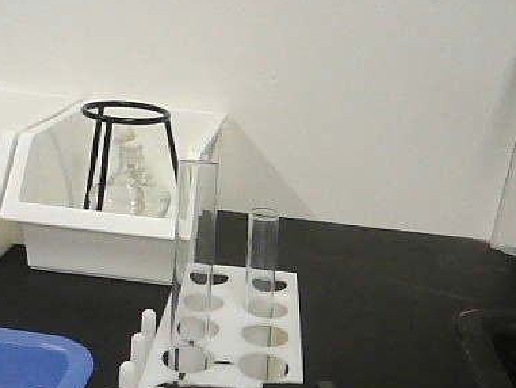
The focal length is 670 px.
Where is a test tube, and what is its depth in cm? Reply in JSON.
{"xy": [262, 217], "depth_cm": 33.9}
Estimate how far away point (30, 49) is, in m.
0.727
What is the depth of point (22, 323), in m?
0.503
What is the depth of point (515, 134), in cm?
71.3
